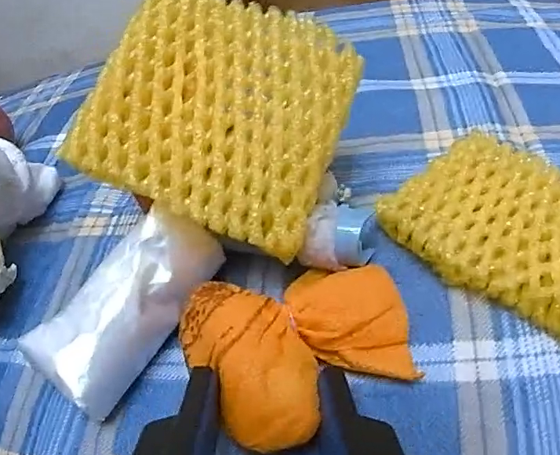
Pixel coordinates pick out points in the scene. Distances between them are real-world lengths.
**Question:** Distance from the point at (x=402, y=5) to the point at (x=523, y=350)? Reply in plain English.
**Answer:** About 10.3 inches apart.

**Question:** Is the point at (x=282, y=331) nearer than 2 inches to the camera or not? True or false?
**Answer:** false

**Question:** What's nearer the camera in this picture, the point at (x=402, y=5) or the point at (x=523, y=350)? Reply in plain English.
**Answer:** The point at (x=523, y=350) is nearer the lens.

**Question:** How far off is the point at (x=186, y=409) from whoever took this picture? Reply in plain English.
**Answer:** About 3.8 inches.

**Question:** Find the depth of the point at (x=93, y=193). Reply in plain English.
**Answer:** Estimated at 9.0 inches.

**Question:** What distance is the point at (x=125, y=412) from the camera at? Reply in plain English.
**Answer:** It's 5.5 inches away.

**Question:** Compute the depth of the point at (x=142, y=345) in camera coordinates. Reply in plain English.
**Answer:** Estimated at 5.5 inches.

